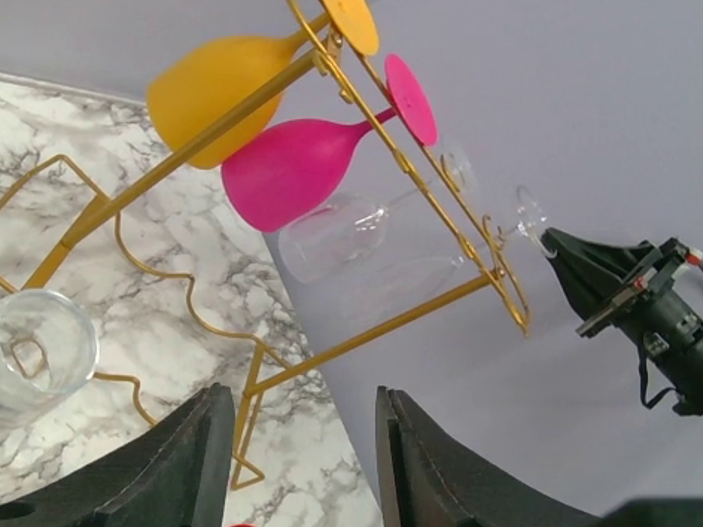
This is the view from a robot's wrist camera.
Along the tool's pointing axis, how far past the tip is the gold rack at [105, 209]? 29.3 centimetres
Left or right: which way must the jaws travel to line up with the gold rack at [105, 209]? left
